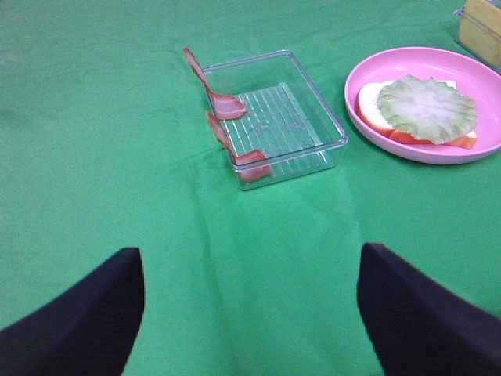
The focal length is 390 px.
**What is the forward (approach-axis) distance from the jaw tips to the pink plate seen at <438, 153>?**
307 millimeters

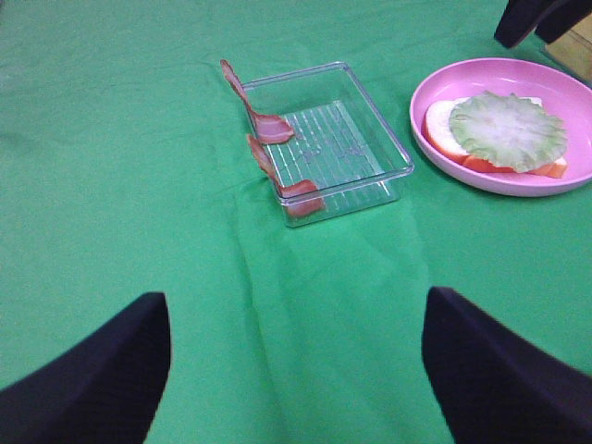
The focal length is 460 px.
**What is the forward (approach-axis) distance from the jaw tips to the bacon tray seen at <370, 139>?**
403 millimeters

